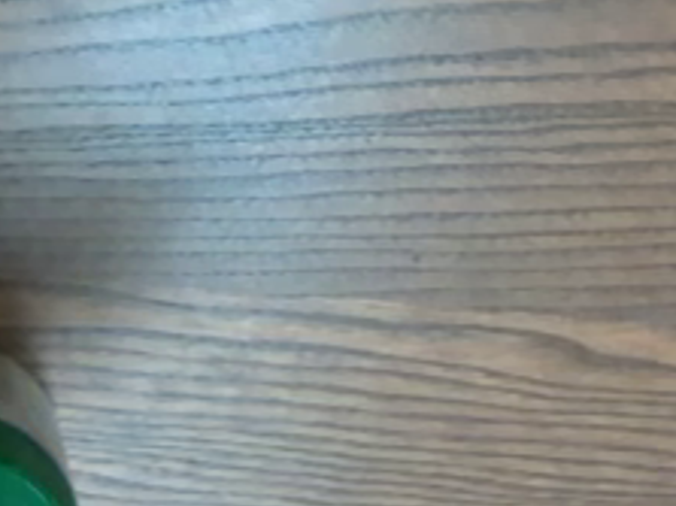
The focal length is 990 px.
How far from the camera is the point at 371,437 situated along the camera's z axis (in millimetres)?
320

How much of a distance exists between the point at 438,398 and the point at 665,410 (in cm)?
8.8

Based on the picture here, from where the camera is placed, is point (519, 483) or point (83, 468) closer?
point (83, 468)

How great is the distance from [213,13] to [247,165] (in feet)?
0.150

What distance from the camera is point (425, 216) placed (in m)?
0.314

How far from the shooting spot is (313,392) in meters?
0.311

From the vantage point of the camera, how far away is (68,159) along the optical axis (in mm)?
273

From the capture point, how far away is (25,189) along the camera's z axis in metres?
0.271

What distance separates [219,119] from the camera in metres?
0.286

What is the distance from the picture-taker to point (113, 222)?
0.281 meters

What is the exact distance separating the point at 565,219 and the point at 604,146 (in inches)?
1.09

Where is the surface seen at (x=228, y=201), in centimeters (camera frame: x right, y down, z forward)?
(-3.3, -1.6, 29.1)

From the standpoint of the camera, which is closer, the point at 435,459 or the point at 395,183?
the point at 395,183

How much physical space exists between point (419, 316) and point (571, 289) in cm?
5.5

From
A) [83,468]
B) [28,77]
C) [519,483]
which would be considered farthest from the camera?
[519,483]

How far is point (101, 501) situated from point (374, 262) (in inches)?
4.25

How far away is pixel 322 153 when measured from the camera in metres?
0.299

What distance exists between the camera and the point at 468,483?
33.5 centimetres

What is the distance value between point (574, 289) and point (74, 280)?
0.538 feet

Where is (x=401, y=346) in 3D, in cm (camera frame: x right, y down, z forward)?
(1.9, 2.9, 31.8)

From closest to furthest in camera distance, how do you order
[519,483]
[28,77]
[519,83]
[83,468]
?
[28,77], [83,468], [519,83], [519,483]

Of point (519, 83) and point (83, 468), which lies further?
point (519, 83)

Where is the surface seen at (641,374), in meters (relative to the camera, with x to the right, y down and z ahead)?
(0.103, 0.041, 0.351)
